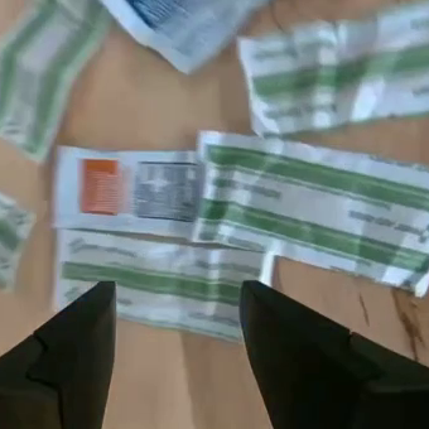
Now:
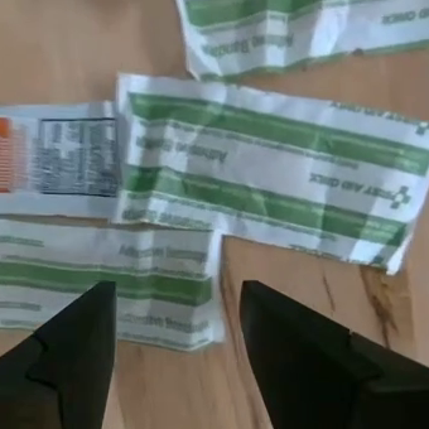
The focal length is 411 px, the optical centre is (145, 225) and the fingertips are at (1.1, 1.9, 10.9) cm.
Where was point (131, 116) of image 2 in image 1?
[208, 162]
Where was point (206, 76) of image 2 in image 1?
[266, 133]
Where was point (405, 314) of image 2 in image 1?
out of view
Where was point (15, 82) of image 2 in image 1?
[124, 135]
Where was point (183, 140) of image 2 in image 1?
[247, 182]
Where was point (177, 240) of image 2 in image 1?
[239, 257]
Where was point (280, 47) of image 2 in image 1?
[327, 112]
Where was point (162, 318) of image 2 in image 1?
[225, 317]
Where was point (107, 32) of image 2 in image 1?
[193, 99]
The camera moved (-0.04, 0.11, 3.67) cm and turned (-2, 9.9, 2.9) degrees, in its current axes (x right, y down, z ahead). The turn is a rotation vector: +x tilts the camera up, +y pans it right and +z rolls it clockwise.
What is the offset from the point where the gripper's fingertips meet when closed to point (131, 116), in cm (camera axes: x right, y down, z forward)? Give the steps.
Same point in image 1: (208, 162)
Lens distortion: small
With the camera's turn undone = (208, 162) rotated by (2, -9.9, -2.9) degrees = (133, 147)
Disparity in y = 147 - 116 = 31 px
Pixels from centre = 147 - 225 = -78 px
Depth = (focal length * move down - pixels from centre * move ahead) / disparity = (411 * 0.11 - (-78) * 3.67) / 31 = (45.21 - (-286.26)) / 31 = 331.47 / 31 = 10.7 cm
Right of the camera = (x - centre x) * depth / focal length = (131 - 145) * 10.7 / 411 = -0.4 cm
Down from the camera = (y - centre y) * depth / focal length = (116 - 225) * 10.7 / 411 = -2.8 cm
Offset = (right, down, depth) - fingertips = (-0.4, -2.8, 10.7) - (1.1, 1.9, 10.9) = (-1.5, -4.7, -0.2) cm
Between the fingers? no
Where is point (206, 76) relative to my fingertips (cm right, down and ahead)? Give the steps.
Same point in image 1: (266, 133)
Lens distortion: small
With the camera's turn undone = (266, 133) rotated by (2, -9.9, -2.9) degrees = (188, 117)
Disparity in y = 117 - 76 = 41 px
Pixels from centre = 117 - 225 = -108 px
Depth = (focal length * move down - pixels from centre * move ahead) / disparity = (411 * 0.11 - (-108) * 3.67) / 41 = (45.21 - (-396.36)) / 41 = 441.57 / 41 = 10.8 cm
Right of the camera = (x - centre x) * depth / focal length = (206 - 145) * 10.8 / 411 = 1.6 cm
Down from the camera = (y - centre y) * depth / focal length = (76 - 225) * 10.8 / 411 = -3.9 cm
Offset = (right, down, depth) - fingertips = (1.6, -3.9, 10.8) - (1.1, 1.9, 10.9) = (0.5, -5.8, -0.1) cm
Between the fingers? no
